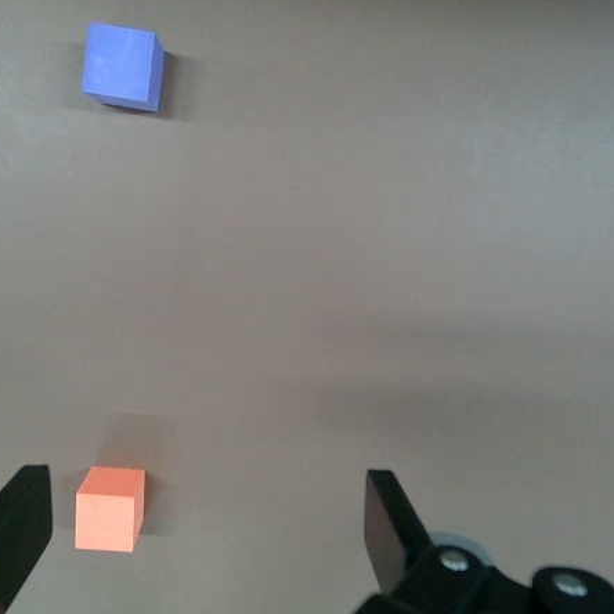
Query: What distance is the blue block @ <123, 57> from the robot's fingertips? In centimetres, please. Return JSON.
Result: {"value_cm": 41.6}
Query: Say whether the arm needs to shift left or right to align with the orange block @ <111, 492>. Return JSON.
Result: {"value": "left"}
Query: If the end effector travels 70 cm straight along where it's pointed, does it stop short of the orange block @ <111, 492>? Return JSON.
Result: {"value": false}
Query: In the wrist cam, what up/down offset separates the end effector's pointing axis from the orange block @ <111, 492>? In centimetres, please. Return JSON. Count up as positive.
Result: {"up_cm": -20.1}
